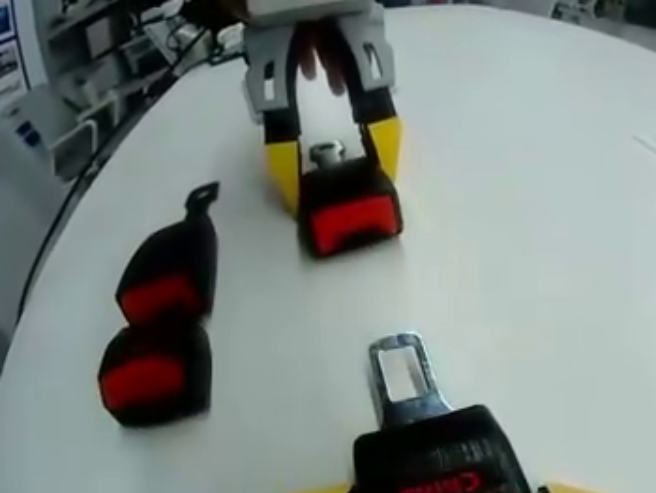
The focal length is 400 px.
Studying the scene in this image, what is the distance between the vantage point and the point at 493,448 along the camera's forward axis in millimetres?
93

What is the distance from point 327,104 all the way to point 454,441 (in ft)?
1.376

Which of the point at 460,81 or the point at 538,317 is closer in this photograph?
the point at 538,317

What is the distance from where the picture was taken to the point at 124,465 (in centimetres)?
14.4

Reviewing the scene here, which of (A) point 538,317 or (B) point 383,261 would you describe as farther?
(B) point 383,261

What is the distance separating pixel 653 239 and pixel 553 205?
0.218 ft

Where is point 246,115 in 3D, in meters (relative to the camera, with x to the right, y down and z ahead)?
(-0.112, -0.170, 0.491)

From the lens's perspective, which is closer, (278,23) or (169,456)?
(169,456)

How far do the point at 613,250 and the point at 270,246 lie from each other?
0.197 meters

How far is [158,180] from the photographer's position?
38.6 cm

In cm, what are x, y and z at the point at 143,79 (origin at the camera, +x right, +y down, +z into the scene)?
(-129.1, -113.7, 229.4)

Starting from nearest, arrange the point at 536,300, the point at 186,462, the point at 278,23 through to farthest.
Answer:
the point at 186,462 → the point at 536,300 → the point at 278,23

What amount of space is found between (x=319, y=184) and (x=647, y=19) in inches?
235.44

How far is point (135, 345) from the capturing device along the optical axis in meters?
0.154

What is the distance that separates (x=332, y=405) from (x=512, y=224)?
0.469 feet

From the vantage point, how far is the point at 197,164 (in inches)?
15.37

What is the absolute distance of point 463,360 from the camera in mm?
146

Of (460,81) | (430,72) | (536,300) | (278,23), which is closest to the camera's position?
(536,300)

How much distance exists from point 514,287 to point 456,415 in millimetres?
85

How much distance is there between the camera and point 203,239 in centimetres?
22.2

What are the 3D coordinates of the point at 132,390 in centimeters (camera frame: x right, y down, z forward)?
(-8.7, 5.5, 14.8)

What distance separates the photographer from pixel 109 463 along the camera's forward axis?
146 mm

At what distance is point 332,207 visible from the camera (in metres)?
0.203
